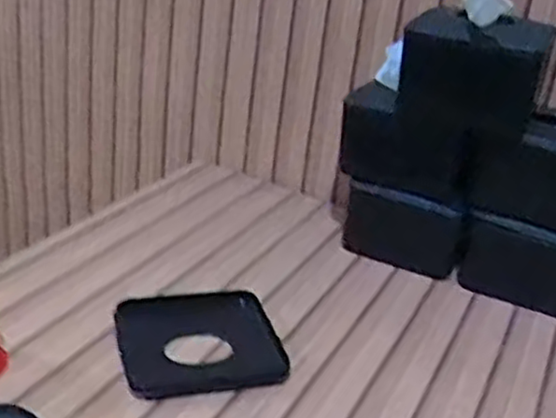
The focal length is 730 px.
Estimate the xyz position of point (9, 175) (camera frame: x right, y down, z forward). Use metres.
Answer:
(-0.423, -0.053, 1.158)

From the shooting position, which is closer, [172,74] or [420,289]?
[420,289]

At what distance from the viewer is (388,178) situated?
73.9 centimetres

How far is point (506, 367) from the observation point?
0.68 m

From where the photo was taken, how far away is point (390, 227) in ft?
2.46

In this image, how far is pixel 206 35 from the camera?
3.020ft

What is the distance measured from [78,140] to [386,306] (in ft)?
1.85

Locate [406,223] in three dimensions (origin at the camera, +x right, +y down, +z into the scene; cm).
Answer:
(13.1, 1.5, 73.9)

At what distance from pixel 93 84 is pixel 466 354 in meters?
0.64

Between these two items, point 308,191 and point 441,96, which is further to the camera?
point 308,191

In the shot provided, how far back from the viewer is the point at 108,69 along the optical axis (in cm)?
100.4

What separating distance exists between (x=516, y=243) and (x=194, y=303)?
0.31m

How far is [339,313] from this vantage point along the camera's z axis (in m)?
0.68

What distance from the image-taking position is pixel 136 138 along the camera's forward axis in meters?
1.02

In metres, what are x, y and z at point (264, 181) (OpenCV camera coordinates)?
(-0.016, -0.035, 0.923)

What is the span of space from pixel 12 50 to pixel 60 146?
0.511 feet

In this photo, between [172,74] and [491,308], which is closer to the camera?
[491,308]

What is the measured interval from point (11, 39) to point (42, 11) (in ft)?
0.26

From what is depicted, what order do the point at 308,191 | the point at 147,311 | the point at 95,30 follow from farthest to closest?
the point at 95,30
the point at 308,191
the point at 147,311

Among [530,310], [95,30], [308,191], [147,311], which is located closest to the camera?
[147,311]

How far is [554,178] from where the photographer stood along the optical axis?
703 mm

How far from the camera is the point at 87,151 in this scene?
1.06m

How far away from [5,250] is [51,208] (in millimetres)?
133
